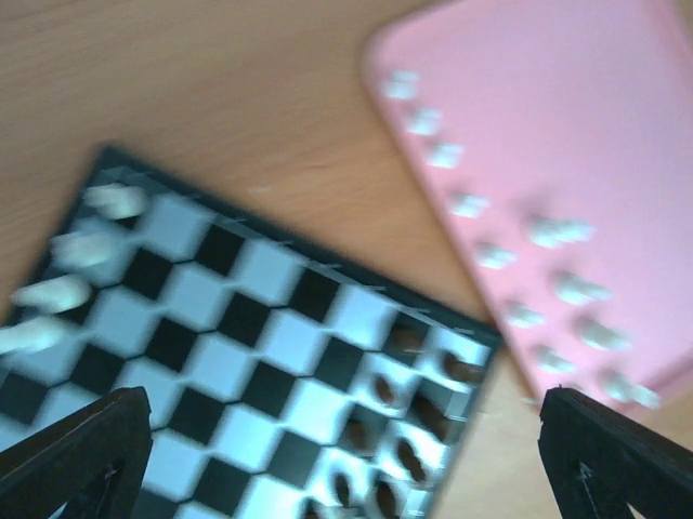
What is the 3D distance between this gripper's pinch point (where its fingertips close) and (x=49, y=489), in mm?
55

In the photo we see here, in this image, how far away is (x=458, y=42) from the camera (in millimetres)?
293

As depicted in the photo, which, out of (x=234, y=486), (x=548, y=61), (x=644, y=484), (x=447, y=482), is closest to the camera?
(x=644, y=484)

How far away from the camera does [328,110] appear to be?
0.285 meters

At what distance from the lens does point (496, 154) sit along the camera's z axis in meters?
0.292

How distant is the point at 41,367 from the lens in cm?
24.3

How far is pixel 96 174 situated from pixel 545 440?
10.47 inches

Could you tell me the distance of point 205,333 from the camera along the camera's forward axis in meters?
0.253

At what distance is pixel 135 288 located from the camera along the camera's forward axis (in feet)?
0.822

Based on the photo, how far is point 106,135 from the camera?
269 mm

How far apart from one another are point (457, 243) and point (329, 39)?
164 mm

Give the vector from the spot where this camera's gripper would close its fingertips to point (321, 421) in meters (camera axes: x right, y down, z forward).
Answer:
(-0.014, 0.063, 0.162)

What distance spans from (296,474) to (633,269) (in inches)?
10.56

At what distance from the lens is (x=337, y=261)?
26.4 cm

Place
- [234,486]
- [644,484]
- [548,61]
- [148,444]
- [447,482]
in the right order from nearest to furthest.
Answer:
[644,484]
[148,444]
[234,486]
[447,482]
[548,61]

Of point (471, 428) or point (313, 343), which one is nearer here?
point (313, 343)

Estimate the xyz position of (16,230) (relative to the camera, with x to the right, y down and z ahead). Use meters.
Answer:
(-0.203, -0.019, 0.261)

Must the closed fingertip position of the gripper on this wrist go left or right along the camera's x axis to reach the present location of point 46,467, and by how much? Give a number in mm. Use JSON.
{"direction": "left", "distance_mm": 46}

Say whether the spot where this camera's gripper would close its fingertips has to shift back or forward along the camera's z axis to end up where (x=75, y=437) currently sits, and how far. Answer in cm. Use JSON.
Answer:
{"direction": "back", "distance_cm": 2.5}

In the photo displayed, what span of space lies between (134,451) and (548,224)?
0.282 meters

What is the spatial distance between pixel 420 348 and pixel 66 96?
27.7 centimetres

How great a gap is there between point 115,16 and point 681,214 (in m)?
0.414

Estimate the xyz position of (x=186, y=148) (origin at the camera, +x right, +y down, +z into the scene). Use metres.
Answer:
(-0.101, -0.073, 0.274)

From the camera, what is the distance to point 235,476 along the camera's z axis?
25.0cm

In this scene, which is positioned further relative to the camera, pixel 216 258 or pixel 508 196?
pixel 508 196

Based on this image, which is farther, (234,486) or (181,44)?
(181,44)

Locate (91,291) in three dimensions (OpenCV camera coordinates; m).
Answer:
(-0.148, 0.018, 0.248)
